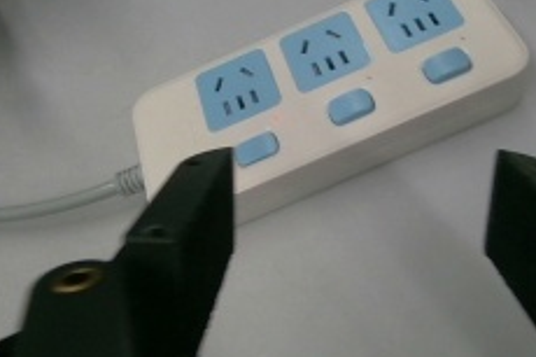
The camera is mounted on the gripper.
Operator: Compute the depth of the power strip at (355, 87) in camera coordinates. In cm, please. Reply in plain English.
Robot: The power strip at (355, 87) has a depth from the camera of 21.1cm.
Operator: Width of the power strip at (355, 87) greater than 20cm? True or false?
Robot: false
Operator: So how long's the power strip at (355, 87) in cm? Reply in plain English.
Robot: At its longest, the power strip at (355, 87) measures roughly 16.5cm.
